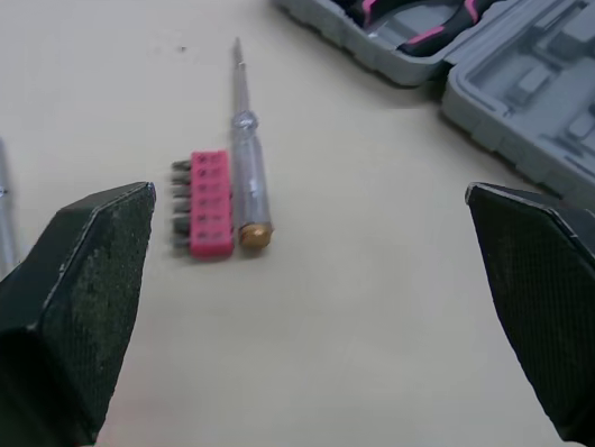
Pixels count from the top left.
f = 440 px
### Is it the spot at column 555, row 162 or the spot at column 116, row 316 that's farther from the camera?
The spot at column 555, row 162 sits farther back.

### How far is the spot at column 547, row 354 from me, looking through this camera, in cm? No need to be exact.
7 cm or so.

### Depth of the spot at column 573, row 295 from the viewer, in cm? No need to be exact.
Close to 6 cm.

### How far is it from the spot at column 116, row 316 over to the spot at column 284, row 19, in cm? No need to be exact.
roughly 25 cm

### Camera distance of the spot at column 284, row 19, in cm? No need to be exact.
About 28 cm from the camera.

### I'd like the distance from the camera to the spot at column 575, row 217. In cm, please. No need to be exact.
Maybe 7 cm.

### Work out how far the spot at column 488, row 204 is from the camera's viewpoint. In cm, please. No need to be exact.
The depth is 9 cm.

